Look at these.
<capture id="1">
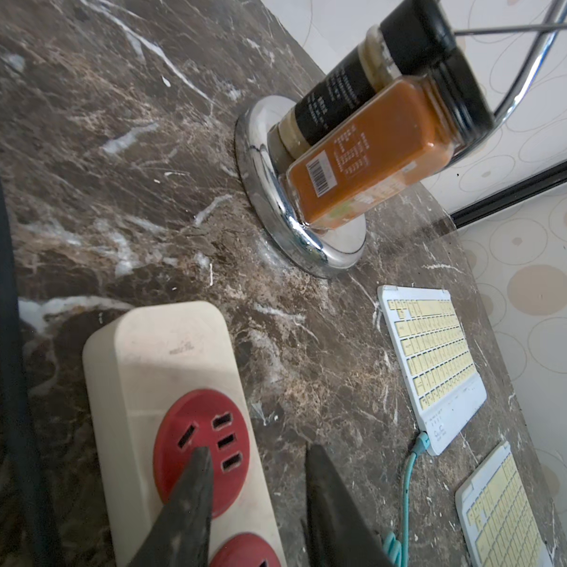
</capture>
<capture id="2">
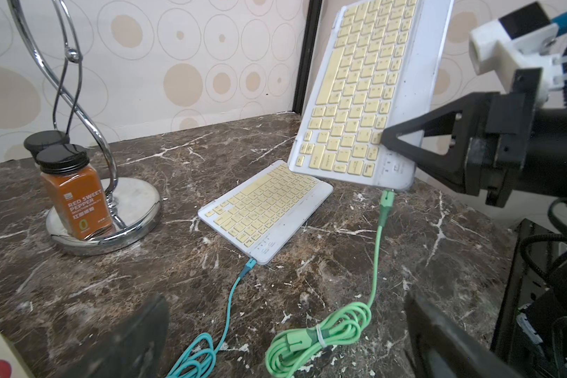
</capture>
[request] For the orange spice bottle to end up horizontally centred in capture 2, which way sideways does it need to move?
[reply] right
